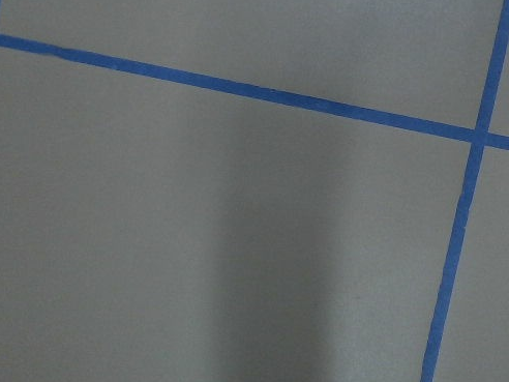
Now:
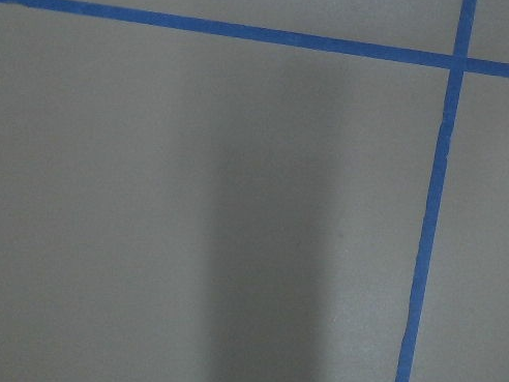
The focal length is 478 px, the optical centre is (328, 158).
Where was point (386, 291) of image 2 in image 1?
[400, 354]
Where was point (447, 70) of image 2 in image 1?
[468, 144]
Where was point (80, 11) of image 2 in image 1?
[113, 67]
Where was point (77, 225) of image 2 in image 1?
[100, 274]
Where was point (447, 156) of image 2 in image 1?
[465, 227]
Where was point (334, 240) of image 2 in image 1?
[351, 302]
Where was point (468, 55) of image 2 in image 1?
[489, 130]
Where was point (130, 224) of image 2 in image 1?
[153, 275]
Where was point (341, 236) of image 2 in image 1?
[359, 298]
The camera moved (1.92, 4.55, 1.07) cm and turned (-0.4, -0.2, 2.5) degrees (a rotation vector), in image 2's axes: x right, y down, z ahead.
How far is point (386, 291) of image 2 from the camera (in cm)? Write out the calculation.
Match in image 1: (400, 354)
Lens distortion: small
Corrected for the turn = (400, 354) rotated by (0.4, 0.2, -2.5) degrees = (410, 347)
Disparity in y = 347 - 291 = 56 px
Pixels from centre = 347 - 158 = 189 px
Depth = (focal length × move down - pixels from centre × move ahead) / disparity = (478 × 4.55 - 189 × 1.07) / 56 = (2174.9 - 202.23) / 56 = 1972.67 / 56 = 35.2 cm
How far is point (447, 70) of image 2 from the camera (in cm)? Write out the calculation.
Match in image 1: (468, 144)
Lens distortion: small
Corrected for the turn = (468, 144) rotated by (0.4, 0.2, -2.5) degrees = (469, 135)
Disparity in y = 135 - 70 = 65 px
Pixels from centre = 135 - 158 = -23 px
Depth = (focal length × move down - pixels from centre × move ahead) / disparity = (478 × 4.55 - (-23) × 1.07) / 65 = (2174.9 - (-24.61)) / 65 = 2199.51 / 65 = 33.8 cm
